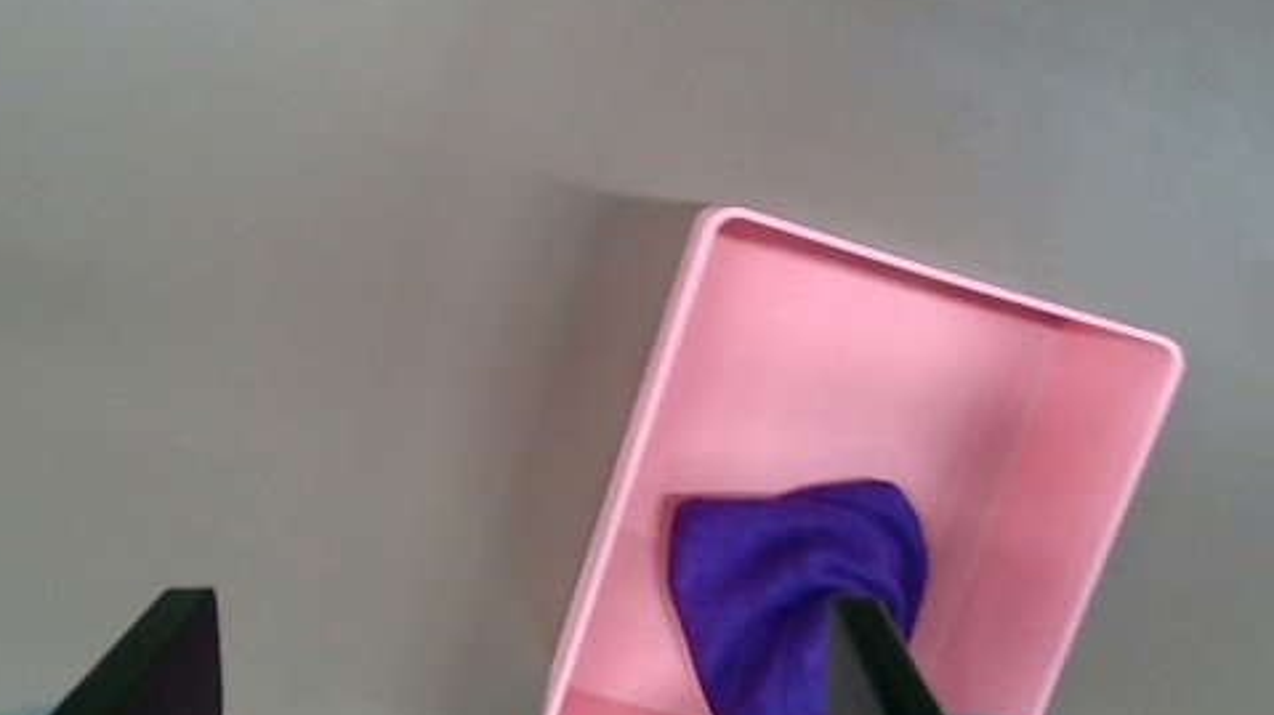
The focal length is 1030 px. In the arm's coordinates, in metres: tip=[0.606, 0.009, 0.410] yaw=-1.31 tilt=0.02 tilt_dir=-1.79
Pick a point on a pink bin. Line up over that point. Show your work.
Pink bin: at (817, 357)
Where the gripper would land: (559, 256)
Gap right in the picture ≈ 0.146 m
Gap up in the picture ≈ -0.061 m
Picture right, in the arm's axes = (cos(yaw), sin(yaw)) = (cos(-1.31), sin(-1.31)) = (0.258, -0.966)
Picture up, in the arm's axes = (-sin(yaw), cos(yaw)) = (0.966, 0.258)
Move = gap right × picture right + gap up × picture up = 0.146 × (0.258, -0.966) + (-0.061) × (0.966, 0.258) = (-0.021, -0.157) m
New position = tip + move = (0.606, 0.009) + (-0.021, -0.157) = (0.585, -0.148) m
Length of the move = √((-0.021)² + (-0.157)²) = 0.158 m
Lined up to begin with (within 0.02 m)? 0.158 ≥ 0.02, so no
